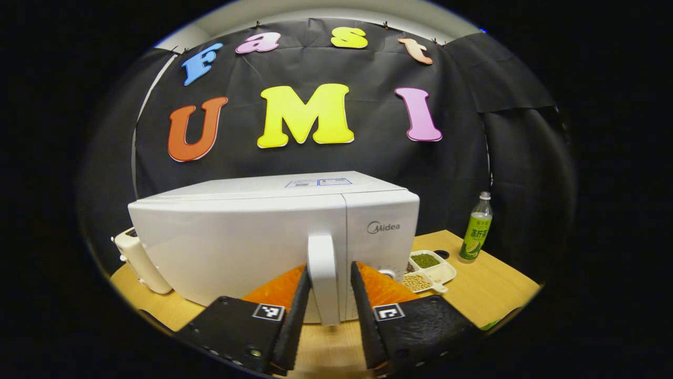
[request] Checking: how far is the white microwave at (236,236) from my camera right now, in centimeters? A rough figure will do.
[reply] 13
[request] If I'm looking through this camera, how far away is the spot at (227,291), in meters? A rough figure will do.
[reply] 0.14
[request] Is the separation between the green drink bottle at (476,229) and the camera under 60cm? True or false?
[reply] True.
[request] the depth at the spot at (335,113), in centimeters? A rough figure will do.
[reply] 55
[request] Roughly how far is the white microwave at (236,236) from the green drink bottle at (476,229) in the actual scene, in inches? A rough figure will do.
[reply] 17
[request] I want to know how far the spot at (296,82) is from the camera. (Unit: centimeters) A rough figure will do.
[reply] 51
